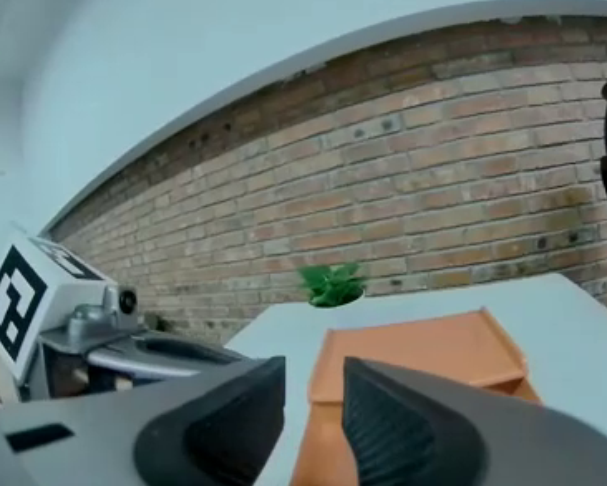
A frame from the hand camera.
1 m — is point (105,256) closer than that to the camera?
no
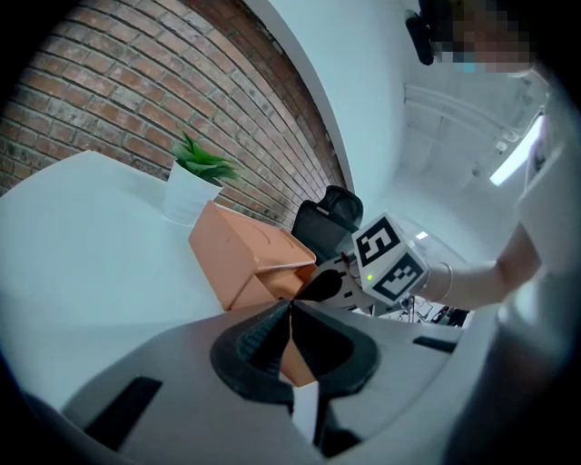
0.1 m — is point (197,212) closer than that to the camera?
no
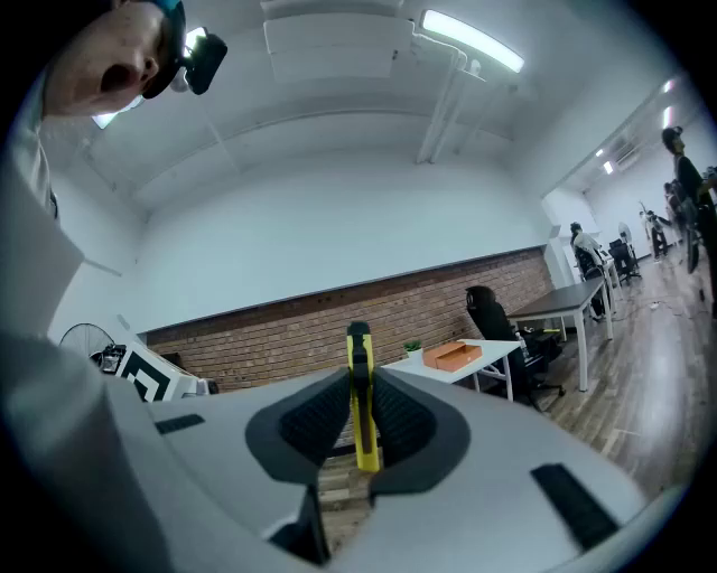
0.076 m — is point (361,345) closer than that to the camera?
no
